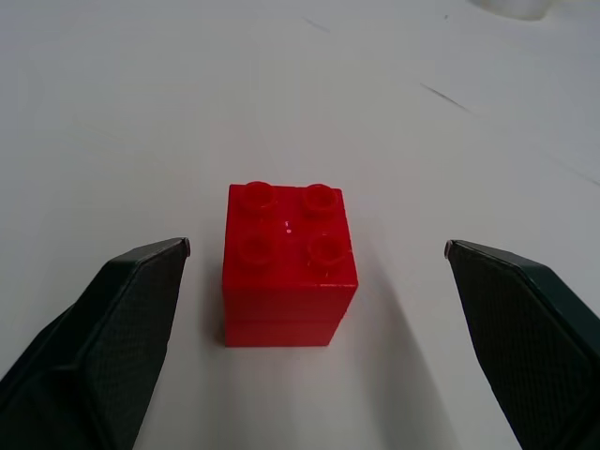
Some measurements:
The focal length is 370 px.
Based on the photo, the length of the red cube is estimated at 0.05 m.
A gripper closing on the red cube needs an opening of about 0.03 m.
